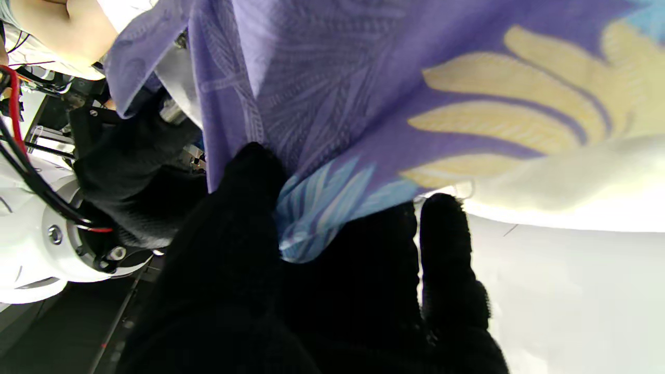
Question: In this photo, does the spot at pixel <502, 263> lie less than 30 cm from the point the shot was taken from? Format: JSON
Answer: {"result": false}

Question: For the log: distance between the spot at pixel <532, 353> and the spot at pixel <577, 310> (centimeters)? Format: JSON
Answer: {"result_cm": 9}

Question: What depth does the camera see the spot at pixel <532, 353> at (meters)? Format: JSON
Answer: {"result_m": 0.41}

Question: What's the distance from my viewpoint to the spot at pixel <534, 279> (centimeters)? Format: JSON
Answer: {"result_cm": 46}

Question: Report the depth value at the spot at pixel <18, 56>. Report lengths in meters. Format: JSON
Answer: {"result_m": 1.27}

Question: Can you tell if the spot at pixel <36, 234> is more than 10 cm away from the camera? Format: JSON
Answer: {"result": true}

